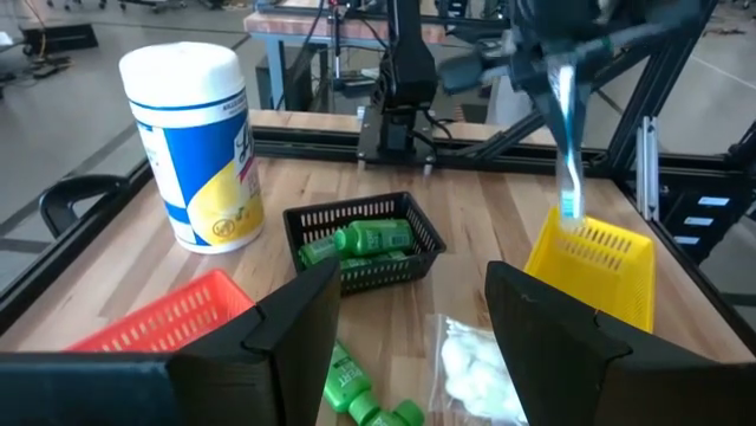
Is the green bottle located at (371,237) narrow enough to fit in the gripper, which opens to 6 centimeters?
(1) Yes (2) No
1
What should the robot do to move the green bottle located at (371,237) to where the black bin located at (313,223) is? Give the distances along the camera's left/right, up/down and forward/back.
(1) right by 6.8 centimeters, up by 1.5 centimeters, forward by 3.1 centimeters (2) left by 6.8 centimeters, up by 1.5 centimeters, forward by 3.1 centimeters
2
